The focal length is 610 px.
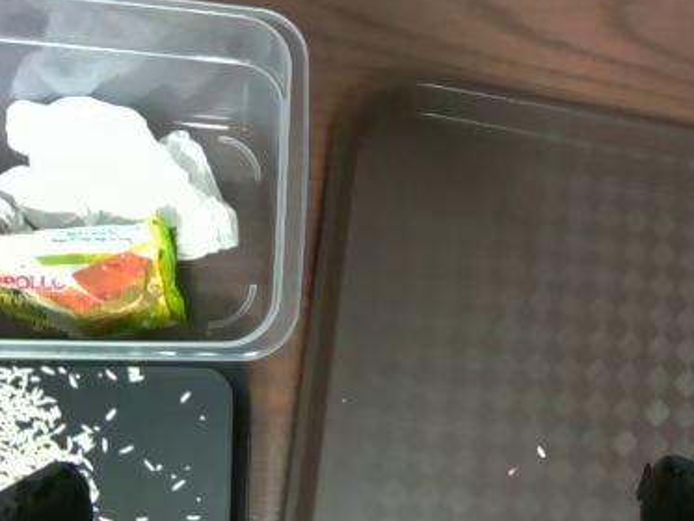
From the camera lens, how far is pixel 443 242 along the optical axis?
0.326m

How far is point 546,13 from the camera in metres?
0.359

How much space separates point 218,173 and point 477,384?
0.174 metres

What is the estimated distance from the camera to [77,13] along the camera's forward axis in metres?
0.238

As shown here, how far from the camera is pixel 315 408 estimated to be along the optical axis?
0.992 feet

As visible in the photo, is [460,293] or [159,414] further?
[460,293]

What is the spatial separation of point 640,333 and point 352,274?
165mm

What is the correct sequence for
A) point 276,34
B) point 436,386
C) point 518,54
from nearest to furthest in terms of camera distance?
point 276,34 < point 436,386 < point 518,54

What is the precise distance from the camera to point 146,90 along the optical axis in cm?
29.5

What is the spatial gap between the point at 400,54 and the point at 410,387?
0.606ft

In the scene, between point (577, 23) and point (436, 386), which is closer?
point (436, 386)

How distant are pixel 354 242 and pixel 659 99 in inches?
8.14

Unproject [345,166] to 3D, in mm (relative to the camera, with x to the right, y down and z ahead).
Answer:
(-1, -50, 326)

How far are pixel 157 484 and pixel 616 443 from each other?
23.8cm

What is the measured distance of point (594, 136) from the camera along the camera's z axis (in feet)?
1.133

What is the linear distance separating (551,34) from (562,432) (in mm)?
229

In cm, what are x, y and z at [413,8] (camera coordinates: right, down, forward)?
(3.9, -14.5, 35.0)

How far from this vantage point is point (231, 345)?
0.687ft

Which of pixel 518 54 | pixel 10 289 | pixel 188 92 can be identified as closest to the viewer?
pixel 10 289

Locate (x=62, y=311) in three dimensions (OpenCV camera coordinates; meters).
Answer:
(-0.125, 0.023, 0.269)

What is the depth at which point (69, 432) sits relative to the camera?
11.25 inches

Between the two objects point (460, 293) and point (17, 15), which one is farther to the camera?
point (460, 293)

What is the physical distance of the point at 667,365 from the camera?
1.078ft
